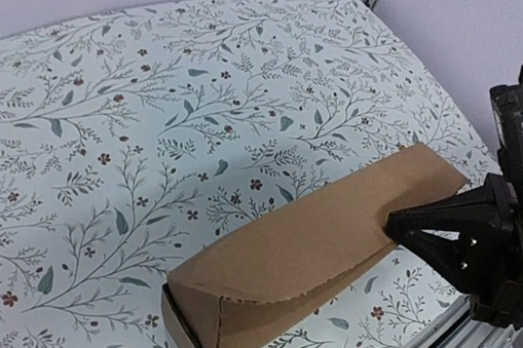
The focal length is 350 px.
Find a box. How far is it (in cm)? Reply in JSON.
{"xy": [239, 293], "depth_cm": 18.1}
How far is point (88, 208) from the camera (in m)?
0.386
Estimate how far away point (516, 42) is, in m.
0.528
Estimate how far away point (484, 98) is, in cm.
64.7
